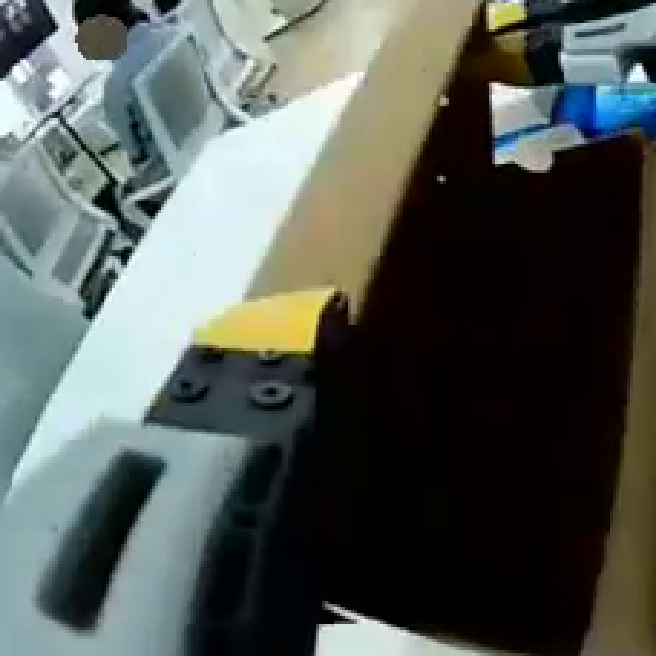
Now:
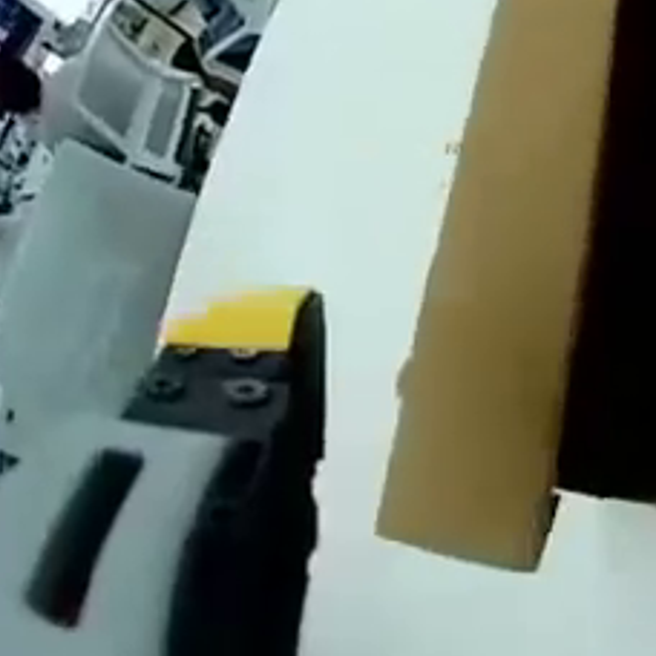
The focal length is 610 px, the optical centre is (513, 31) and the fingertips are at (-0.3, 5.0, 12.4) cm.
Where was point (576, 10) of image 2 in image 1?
[371, 186]
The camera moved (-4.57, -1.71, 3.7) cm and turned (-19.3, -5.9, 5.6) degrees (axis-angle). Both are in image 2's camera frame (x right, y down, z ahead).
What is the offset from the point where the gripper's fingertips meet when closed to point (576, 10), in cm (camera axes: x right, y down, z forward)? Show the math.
Match in image 1: (371, 186)
Lens distortion: small
Corrected for the turn = (371, 186) rotated by (19.3, 5.9, -5.6) degrees = (445, -14)
Disparity in x = 445 - 576 = -131 px
Pixels from centre = 445 - 513 = -68 px
Depth = (focal length · move right - pixels from centre · move ahead) / disparity = (610 · (-4.57) - (-68) · 3.7) / (-131) = (-2787.7 - (-251.6)) / (-131) = -2536.1 / (-131) = 19.4 cm
Right of the camera = (x - centre x) · depth / focal length = (576 - 513) · 19.4 / 610 = 2.0 cm
Down from the camera = (y - centre y) · depth / focal length = (10 - 31) · 19.4 / 610 = -0.7 cm
Offset = (right, down, depth) - fingertips = (2.0, -0.7, 19.4) - (-0.3, 5.0, 12.4) = (2.3, -5.7, 7.0) cm
Is that point where the fingertips would close? no
